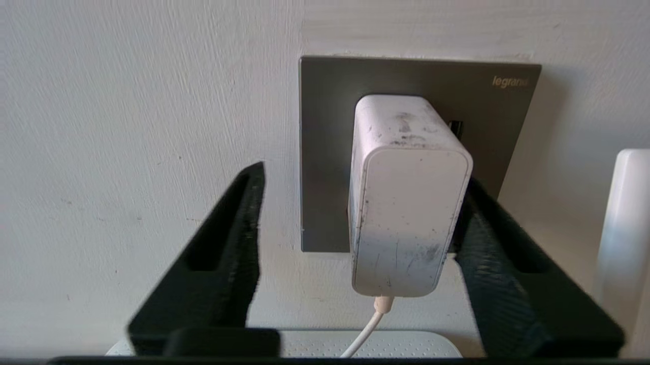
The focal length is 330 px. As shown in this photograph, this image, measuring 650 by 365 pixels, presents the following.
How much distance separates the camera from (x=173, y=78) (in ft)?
0.424

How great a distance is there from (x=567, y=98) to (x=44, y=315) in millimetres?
295

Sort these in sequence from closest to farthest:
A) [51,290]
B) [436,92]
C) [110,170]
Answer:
1. [436,92]
2. [110,170]
3. [51,290]

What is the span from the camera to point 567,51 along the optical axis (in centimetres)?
12.5

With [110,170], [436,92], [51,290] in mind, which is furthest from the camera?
[51,290]

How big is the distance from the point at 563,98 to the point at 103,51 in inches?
7.20

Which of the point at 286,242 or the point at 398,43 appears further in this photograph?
the point at 286,242

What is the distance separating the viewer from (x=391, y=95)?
0.120 meters

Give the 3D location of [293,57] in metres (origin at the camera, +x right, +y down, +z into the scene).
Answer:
(-0.011, -0.050, 0.125)

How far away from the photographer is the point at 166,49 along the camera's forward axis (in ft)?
0.407

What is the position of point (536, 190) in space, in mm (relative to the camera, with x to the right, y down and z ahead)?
(101, 1, 154)

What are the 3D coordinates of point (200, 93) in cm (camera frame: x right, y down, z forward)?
(-4.9, -3.8, 13.2)

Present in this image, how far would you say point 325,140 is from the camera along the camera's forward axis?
0.424ft

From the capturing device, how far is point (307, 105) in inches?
4.86

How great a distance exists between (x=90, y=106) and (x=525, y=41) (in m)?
0.174

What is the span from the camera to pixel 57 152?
14.5 cm

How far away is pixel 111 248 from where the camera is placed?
17.1 centimetres

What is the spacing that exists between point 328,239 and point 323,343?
8.6 cm

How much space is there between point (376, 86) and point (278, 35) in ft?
0.135

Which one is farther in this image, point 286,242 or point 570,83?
point 286,242

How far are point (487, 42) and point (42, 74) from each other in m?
0.173

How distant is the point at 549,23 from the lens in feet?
0.395

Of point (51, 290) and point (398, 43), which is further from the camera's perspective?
point (51, 290)
